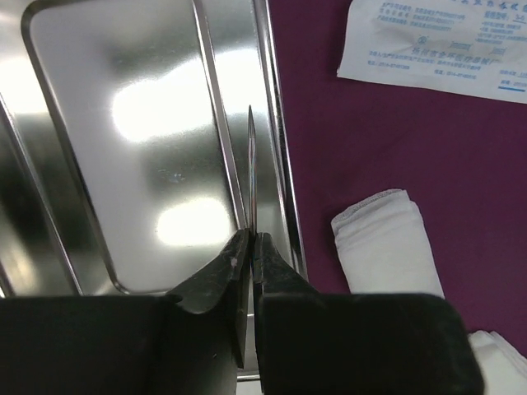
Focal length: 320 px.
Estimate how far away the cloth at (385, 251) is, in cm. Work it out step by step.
Actual size ≈ 5.1 cm
Edges: (341, 264), (427, 240)
Size in pixels = √((427 − 341)² + (264 − 240)²) = 89 px
Distance = focal length × actual size ÷ size in pixels = 320 × 5.1 ÷ 89 = 18.3 cm
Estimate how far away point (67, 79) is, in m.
0.17
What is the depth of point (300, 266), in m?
0.20
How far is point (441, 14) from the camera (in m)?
0.15
